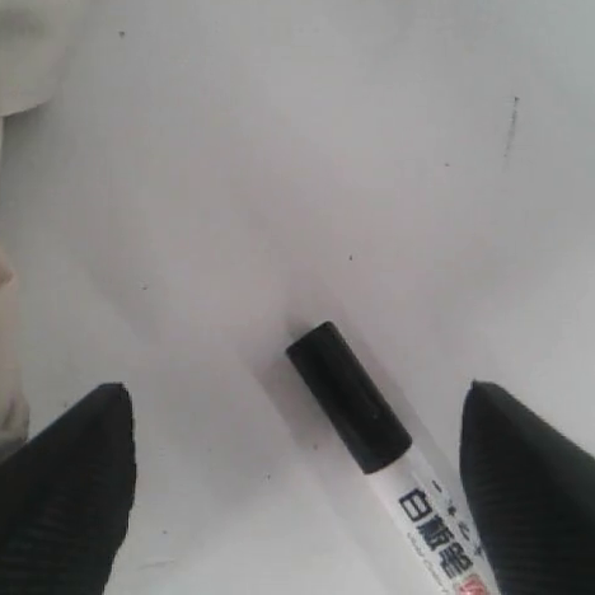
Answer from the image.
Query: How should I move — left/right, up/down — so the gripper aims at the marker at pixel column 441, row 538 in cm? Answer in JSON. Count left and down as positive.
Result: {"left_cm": -3.5, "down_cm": 4.2}
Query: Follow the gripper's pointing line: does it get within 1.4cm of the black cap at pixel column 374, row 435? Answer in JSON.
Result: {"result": false}
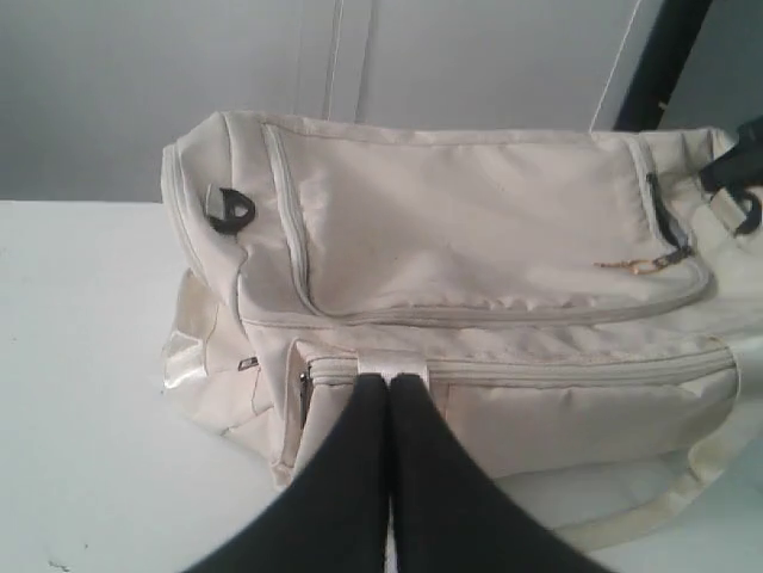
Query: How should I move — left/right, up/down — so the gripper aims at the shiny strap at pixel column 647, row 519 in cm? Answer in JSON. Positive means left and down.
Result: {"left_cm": -18.8, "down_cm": 24.7}
